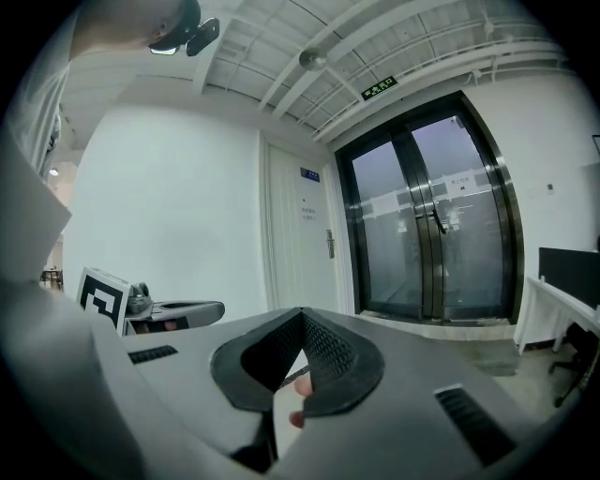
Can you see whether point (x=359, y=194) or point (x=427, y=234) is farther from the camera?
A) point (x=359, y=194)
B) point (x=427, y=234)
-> A)
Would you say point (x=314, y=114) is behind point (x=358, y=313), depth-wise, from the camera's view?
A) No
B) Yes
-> A)
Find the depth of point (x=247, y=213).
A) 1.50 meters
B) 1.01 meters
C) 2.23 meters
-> B)
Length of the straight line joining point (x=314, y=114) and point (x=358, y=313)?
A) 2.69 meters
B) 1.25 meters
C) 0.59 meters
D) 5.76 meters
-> A)
